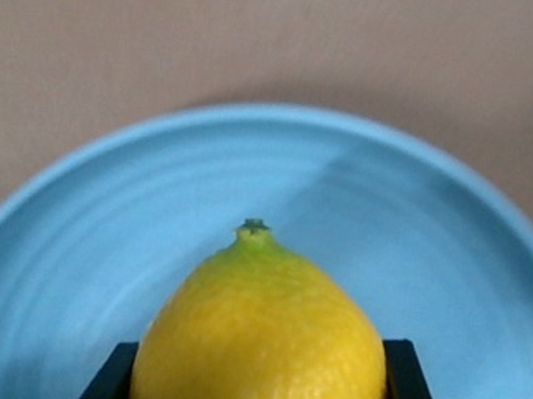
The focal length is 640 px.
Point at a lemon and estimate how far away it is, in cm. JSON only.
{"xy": [259, 381], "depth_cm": 12.0}
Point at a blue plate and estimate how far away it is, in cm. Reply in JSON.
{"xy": [65, 274], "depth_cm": 17.6}
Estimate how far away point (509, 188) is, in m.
0.198
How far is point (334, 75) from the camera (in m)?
0.193
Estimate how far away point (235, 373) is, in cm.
12.1
